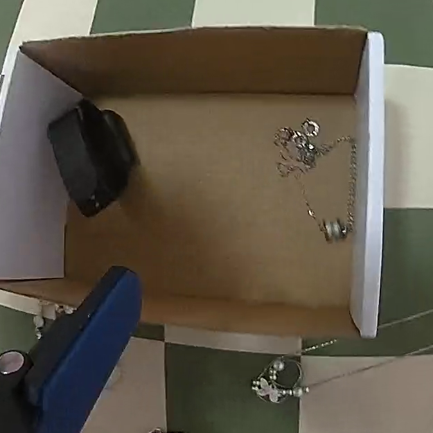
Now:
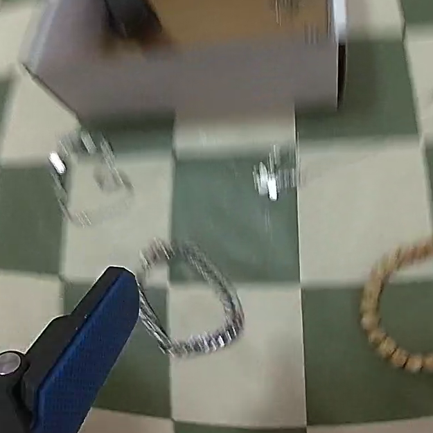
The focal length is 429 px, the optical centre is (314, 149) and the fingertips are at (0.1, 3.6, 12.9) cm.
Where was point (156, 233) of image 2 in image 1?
[154, 424]
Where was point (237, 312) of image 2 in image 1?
out of view
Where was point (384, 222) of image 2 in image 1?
[387, 432]
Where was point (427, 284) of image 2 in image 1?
out of view
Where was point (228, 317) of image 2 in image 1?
out of view
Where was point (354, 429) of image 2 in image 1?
out of view
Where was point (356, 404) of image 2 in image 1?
out of view
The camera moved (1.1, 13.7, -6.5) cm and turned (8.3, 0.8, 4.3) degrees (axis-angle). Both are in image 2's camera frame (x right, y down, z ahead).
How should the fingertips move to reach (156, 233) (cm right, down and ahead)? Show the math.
Match in image 1: (154, 424)
Lens distortion: too large to triangulate
Depth by eye: about 23.4 cm
Right of the camera: about -9.2 cm
Down from the camera: about 4.9 cm
From the fingertips = (right, down, depth) - fingertips = (-9.2, 4.9, 23.4) - (0.1, 3.6, 12.9) = (-9.3, 1.3, 10.5) cm
Between the fingers? no
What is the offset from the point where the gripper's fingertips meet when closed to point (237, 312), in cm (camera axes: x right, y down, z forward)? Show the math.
Match in image 1: out of view, so can't triangulate
Depth by eye: about 21.7 cm
Right of the camera: about -4.1 cm
Down from the camera: about 8.8 cm
From the fingertips = (right, down, depth) - fingertips = (-4.1, 8.8, 21.7) - (0.1, 3.6, 12.9) = (-4.2, 5.2, 8.8) cm
Between the fingers? no
